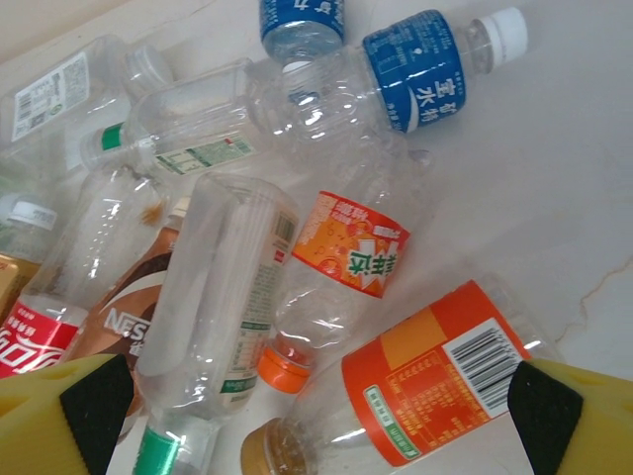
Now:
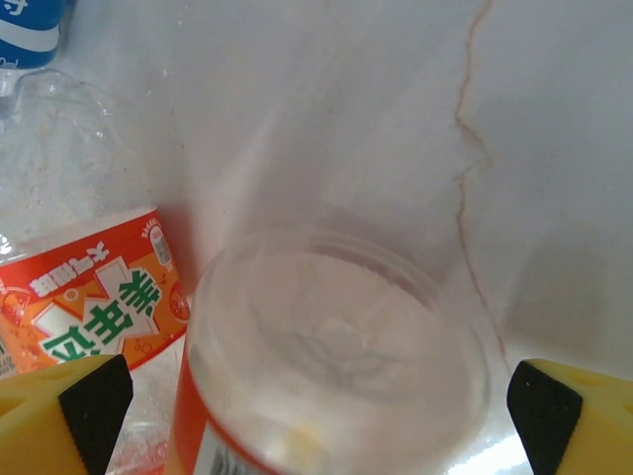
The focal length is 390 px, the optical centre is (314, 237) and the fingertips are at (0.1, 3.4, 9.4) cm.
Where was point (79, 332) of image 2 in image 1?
[369, 260]
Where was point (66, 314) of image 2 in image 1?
[374, 248]
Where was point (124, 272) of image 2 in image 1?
[394, 250]
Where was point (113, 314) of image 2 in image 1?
[382, 264]
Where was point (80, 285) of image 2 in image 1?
[386, 241]
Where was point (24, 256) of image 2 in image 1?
[381, 213]
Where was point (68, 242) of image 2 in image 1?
[394, 221]
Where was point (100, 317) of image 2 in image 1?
[379, 260]
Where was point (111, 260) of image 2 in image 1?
[396, 241]
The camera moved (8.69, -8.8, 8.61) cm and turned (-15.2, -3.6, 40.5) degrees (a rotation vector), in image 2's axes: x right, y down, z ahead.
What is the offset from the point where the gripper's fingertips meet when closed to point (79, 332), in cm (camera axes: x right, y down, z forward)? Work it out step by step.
In image 1: (369, 260)
Lens distortion: small
Without the rotation = (369, 260) rotated by (15.2, 3.6, -40.5) degrees = (360, 111)
Parallax in x = 360 - 79 = 281 px
Pixels from centre = 360 - 314 = 46 px
Depth = (focal length × move right - pixels from centre × move ahead) / parallax = (390 × 8.69 - 46 × 8.61) / 281 = (3389.1 - 396.06) / 281 = 2993.04 / 281 = 10.7 cm
Right of the camera = (x - centre x) × depth / focal length = (79 - 314) × 10.7 / 390 = -6.4 cm
Down from the camera = (y - centre y) × depth / focal length = (332 - 237) × 10.7 / 390 = 2.6 cm
Offset = (right, down, depth) - fingertips = (-6.4, 2.6, 10.7) - (0.1, 3.4, 9.4) = (-6.5, -0.8, 1.3) cm
Between the fingers? no
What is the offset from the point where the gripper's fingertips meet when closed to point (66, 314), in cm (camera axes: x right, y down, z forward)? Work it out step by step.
In image 1: (374, 248)
Lens distortion: small
Without the rotation = (374, 248) rotated by (15.2, 3.6, -40.5) degrees = (356, 98)
Parallax in x = 356 - 66 = 290 px
Pixels from centre = 356 - 314 = 42 px
Depth = (focal length × move right - pixels from centre × move ahead) / parallax = (390 × 8.69 - 42 × 8.61) / 290 = (3389.1 - 361.62) / 290 = 3027.48 / 290 = 10.4 cm
Right of the camera = (x - centre x) × depth / focal length = (66 - 314) × 10.4 / 390 = -6.6 cm
Down from the camera = (y - centre y) × depth / focal length = (314 - 237) × 10.4 / 390 = 2.1 cm
Offset = (right, down, depth) - fingertips = (-6.6, 2.1, 10.4) - (0.1, 3.4, 9.4) = (-6.7, -1.3, 1.0) cm
Between the fingers? no
